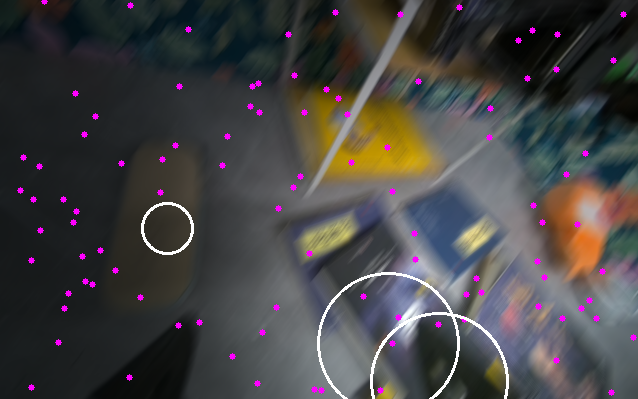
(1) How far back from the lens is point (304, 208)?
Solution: 33.9 cm.
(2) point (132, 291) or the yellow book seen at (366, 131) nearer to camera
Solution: Point (132, 291).
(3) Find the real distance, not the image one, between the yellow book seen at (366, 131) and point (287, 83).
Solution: 16.3 cm.
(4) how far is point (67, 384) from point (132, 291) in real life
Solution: 8.7 cm.
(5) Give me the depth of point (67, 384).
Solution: 18.7 cm.
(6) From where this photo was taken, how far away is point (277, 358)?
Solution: 24.2 cm.
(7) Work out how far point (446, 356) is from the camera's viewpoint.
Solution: 7.3 cm.
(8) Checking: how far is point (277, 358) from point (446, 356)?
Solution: 21.6 cm.
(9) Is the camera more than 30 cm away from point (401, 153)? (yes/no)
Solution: Yes.
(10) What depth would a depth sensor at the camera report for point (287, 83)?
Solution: 40.1 cm.
